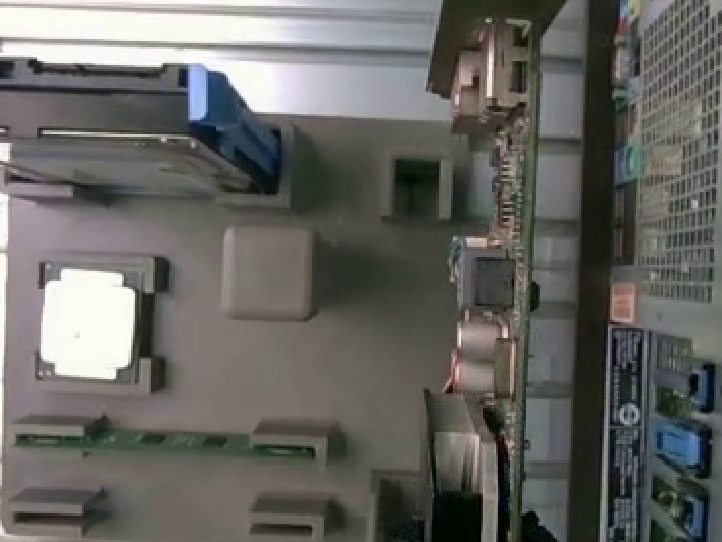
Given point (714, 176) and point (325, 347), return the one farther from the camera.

point (325, 347)

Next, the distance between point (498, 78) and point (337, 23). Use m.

~0.284 meters

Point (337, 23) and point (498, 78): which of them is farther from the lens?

point (337, 23)

